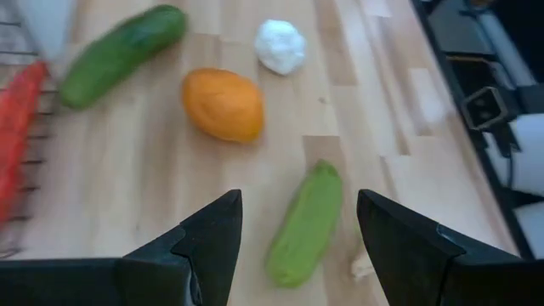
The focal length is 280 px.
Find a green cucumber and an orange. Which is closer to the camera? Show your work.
Green cucumber: at (151, 31), depth ≈ 28.9 cm
Orange: at (222, 96), depth ≈ 24.2 cm
Compare the depths: 24.2 < 28.9
Closer: orange
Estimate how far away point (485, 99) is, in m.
0.34
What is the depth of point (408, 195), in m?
0.31
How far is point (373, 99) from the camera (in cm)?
35.3
